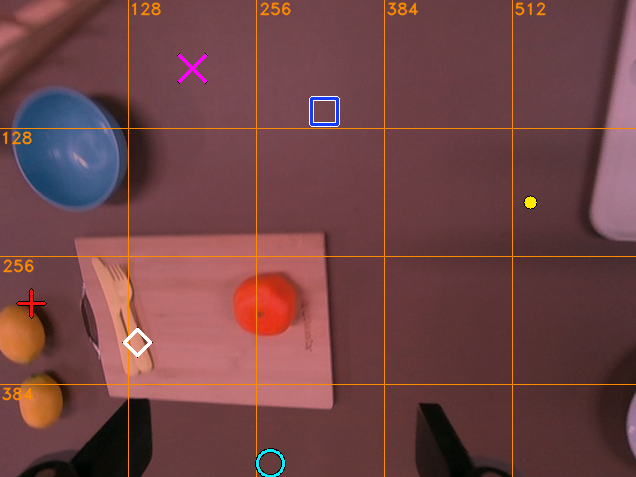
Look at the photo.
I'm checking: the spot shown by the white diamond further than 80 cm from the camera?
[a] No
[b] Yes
[a]

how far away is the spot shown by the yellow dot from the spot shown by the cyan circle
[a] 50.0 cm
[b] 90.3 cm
[a]

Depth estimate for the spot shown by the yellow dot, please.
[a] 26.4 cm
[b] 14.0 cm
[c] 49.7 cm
[c]

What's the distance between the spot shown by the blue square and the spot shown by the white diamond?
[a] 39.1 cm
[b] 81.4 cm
[a]

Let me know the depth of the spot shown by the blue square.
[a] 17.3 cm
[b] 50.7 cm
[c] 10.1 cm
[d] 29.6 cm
[b]

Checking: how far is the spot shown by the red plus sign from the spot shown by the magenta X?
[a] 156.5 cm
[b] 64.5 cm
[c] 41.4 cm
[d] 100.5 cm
[c]

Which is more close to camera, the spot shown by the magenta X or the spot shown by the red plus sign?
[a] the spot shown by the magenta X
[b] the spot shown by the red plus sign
[a]

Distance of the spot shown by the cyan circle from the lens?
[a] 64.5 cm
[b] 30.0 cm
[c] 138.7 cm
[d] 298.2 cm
[a]

